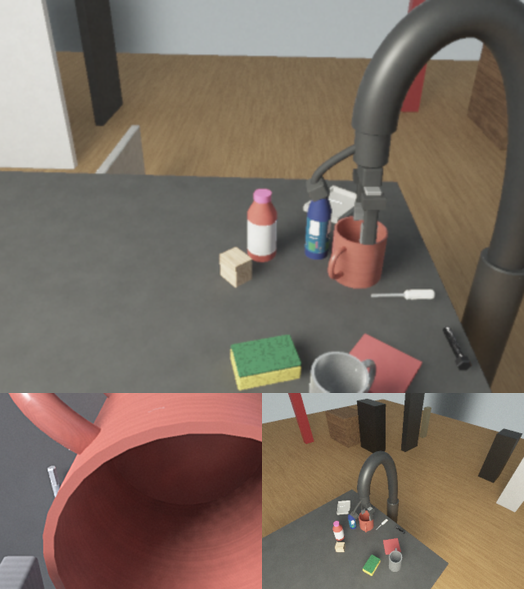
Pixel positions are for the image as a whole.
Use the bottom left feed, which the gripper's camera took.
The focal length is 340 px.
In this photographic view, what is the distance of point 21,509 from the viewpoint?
214 mm

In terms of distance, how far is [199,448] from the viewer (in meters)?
0.175

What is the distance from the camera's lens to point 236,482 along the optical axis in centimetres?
18.3

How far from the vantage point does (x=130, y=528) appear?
16.5 centimetres

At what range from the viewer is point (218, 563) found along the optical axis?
153 mm

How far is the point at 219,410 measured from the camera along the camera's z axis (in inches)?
3.16
